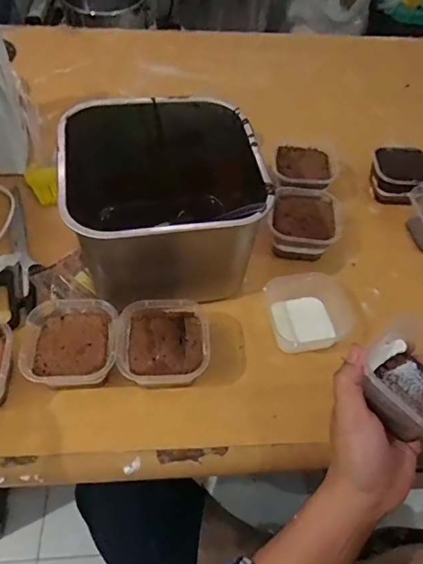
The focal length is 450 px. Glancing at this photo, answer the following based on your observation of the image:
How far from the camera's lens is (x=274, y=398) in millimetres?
417

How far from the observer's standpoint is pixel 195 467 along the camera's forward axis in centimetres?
37.9

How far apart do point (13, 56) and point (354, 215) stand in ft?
1.946

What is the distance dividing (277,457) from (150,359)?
138 mm

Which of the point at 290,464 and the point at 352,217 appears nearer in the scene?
the point at 290,464

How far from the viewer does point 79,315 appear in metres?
0.414

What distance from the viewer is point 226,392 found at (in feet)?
1.367

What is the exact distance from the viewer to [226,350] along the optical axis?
439mm

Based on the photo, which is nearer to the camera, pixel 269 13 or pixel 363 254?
pixel 363 254

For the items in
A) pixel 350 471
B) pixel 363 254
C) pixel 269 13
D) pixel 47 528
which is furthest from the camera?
pixel 269 13

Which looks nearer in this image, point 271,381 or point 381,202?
point 271,381

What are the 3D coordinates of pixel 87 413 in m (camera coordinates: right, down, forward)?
(-0.108, 0.116, 0.398)

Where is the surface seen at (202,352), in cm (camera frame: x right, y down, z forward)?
(-0.7, 6.1, 39.0)

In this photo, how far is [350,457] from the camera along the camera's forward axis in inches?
11.73

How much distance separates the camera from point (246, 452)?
0.386m

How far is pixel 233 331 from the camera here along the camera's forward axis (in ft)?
1.484

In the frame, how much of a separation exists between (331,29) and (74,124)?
5.375ft

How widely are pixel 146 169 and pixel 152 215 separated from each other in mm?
53

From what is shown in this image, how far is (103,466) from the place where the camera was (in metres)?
0.377

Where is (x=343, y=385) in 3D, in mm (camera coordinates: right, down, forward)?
(92, 73, 311)

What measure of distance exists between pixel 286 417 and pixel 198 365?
97 millimetres

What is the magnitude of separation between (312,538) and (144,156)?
1.247 feet

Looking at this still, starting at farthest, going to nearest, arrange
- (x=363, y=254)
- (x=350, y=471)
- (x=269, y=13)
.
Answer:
(x=269, y=13)
(x=363, y=254)
(x=350, y=471)
